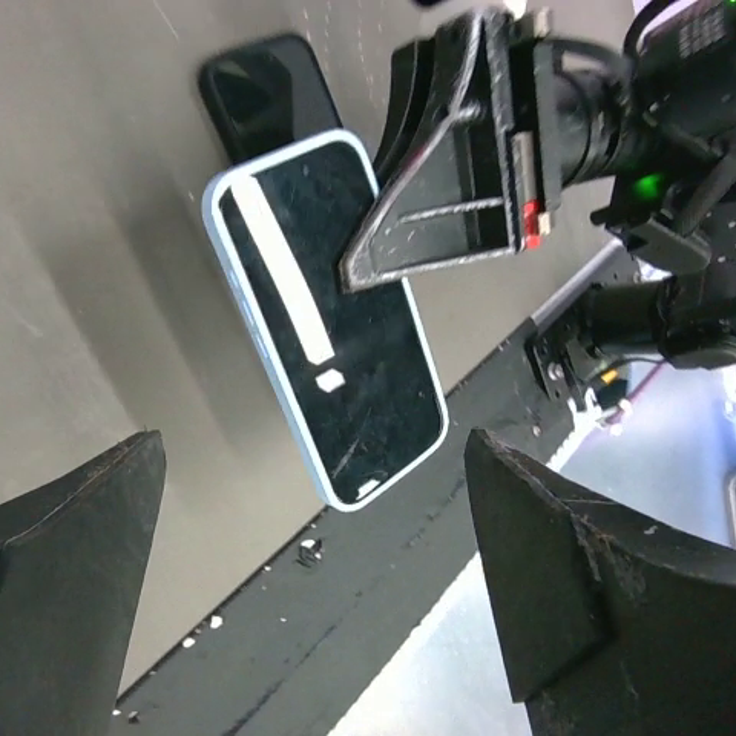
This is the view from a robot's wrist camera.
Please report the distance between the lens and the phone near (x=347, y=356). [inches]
9.8 in
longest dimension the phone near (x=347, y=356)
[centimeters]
15.0 cm
